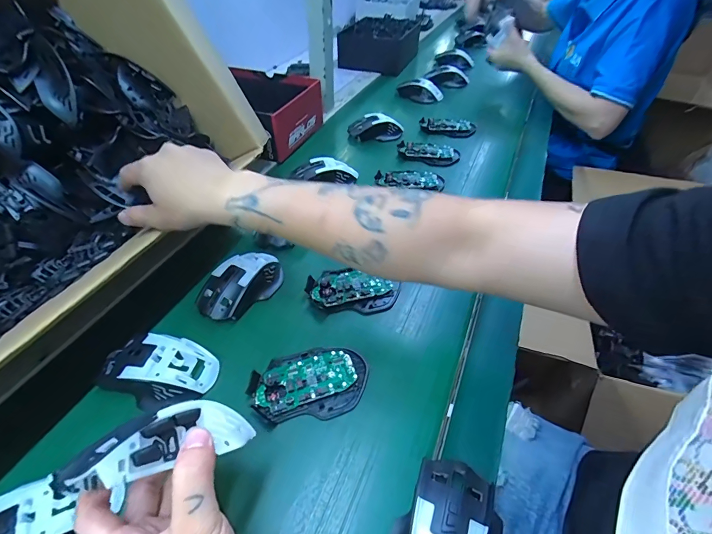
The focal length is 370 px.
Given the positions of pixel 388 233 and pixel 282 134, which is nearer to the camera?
pixel 388 233

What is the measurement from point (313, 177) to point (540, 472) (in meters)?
0.51

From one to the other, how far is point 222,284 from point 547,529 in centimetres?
43.6

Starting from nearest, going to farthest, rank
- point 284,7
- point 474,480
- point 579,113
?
point 474,480 → point 579,113 → point 284,7

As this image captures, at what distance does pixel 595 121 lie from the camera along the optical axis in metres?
0.76

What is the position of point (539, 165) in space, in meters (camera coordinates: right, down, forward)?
(0.361, -0.200, 0.721)

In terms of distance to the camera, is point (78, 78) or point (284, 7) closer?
point (78, 78)

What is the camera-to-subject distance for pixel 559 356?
1.789ft

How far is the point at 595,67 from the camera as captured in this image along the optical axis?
760 mm

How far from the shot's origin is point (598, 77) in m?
0.75

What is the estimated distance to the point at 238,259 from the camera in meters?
0.46

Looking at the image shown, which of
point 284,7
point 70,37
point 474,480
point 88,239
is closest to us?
point 474,480

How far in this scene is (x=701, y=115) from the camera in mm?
1126

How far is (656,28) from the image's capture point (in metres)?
0.72

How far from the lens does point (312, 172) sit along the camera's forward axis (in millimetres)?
603

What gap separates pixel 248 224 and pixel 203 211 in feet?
0.14

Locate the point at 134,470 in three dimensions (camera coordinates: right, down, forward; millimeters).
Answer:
(-122, 112, 202)

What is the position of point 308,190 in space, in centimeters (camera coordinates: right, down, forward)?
(-4.3, -6.8, 32.9)

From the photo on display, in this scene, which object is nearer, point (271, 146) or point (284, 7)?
point (271, 146)

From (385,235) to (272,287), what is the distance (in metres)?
0.21

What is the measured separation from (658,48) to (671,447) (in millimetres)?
898

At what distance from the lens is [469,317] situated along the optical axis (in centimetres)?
43.6

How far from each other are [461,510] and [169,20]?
0.56 meters
